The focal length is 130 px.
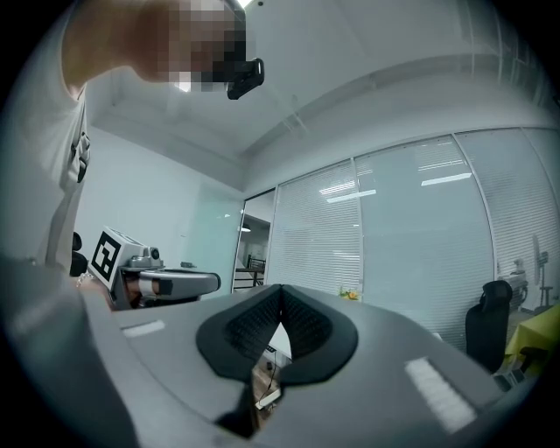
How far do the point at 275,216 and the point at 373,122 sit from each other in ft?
5.747

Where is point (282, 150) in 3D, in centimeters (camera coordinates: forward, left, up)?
(218.1, -2.1, 123.4)

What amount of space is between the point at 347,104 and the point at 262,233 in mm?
3207

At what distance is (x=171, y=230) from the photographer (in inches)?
63.94

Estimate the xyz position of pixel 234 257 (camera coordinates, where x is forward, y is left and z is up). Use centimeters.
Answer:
(228.2, 83.7, -67.7)

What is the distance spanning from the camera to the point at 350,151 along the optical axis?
50.49 inches

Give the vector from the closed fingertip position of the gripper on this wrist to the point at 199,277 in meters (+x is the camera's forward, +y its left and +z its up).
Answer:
(0.033, 0.092, -0.017)

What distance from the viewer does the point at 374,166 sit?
3.550 feet

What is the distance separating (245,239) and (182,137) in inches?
104.14

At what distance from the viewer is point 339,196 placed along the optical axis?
127.7cm

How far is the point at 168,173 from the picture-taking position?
1.669 metres

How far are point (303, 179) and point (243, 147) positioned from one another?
1.802 metres

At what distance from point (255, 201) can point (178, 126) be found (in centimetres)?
219.8

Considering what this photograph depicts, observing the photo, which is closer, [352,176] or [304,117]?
[352,176]

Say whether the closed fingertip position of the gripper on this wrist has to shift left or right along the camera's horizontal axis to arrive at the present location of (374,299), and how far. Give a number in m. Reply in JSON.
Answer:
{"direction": "right", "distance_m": 0.728}

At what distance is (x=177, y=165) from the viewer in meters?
1.778

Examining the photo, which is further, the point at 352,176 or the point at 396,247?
the point at 352,176

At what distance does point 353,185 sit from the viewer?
1202 millimetres

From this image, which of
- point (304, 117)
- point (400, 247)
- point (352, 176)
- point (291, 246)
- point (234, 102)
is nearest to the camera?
point (400, 247)

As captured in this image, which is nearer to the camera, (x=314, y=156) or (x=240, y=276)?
(x=314, y=156)

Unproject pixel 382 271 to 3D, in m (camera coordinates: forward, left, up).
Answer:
(0.828, -0.780, -0.393)

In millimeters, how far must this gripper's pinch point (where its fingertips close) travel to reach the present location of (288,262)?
1429

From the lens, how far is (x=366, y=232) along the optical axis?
100.7 centimetres

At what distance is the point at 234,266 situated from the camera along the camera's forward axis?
2241 mm

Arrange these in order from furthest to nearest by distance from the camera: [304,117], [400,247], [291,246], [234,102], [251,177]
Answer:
1. [251,177]
2. [304,117]
3. [234,102]
4. [291,246]
5. [400,247]

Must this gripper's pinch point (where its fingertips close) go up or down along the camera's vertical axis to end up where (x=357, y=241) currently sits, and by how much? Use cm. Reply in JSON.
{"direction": "down", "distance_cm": 12.5}

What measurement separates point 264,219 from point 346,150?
2231 mm
